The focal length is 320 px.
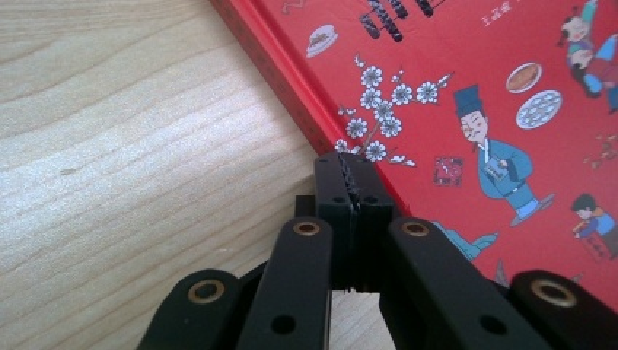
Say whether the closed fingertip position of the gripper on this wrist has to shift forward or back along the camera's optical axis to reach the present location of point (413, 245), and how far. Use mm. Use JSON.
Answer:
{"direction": "back", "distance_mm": 47}

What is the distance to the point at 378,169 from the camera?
0.105 meters

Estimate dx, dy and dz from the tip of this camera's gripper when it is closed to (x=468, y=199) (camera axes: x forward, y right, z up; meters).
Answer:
(0.007, 0.050, -0.007)

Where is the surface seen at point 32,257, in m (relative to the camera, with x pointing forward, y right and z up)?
(0.074, -0.065, -0.019)

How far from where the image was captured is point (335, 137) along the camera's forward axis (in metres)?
0.100

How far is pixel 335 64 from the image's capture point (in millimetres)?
103

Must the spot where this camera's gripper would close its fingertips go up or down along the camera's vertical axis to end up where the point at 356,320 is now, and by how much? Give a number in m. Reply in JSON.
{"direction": "down", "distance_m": 0.047}

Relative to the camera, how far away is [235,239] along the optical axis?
9.5cm

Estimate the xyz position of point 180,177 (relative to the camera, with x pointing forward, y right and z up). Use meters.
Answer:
(0.092, -0.038, -0.001)

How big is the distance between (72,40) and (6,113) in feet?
0.085

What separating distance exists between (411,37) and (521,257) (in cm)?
9.7

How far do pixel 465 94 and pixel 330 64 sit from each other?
0.058 meters

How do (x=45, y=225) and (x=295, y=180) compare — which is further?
(x=295, y=180)

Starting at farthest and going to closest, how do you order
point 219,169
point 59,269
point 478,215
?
point 478,215 > point 219,169 > point 59,269

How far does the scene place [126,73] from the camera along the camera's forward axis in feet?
0.302

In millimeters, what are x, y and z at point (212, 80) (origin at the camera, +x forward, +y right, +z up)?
(103, -32, 31)

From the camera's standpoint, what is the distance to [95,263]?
0.258 ft

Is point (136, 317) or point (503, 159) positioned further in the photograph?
point (503, 159)

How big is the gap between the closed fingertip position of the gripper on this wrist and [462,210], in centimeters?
4.9

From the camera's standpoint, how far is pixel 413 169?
0.109m

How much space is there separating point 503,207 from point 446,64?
61mm

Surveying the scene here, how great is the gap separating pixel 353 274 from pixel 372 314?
4.2cm

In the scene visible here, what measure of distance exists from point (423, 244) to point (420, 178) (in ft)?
0.161

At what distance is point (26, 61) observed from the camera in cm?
8.2

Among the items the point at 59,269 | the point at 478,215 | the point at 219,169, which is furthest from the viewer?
the point at 478,215

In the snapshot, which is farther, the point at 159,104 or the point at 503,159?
the point at 503,159

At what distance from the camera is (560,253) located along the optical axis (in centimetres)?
13.7
